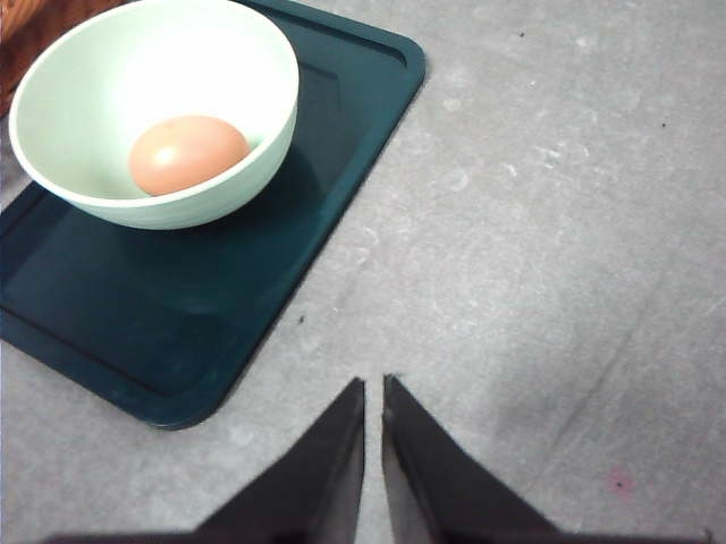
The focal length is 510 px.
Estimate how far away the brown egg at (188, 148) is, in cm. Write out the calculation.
Physical span ≈ 5.8 cm
Edges: (130, 174), (236, 128)
Span in pixels = √((236 − 130)² + (174 − 128)²) = 116 px
Distance = focal length × physical span ÷ span in pixels = 510 × 5.8 ÷ 116 = 25.5 cm
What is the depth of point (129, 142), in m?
0.283
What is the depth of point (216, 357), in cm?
24.2
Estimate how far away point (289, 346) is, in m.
0.247
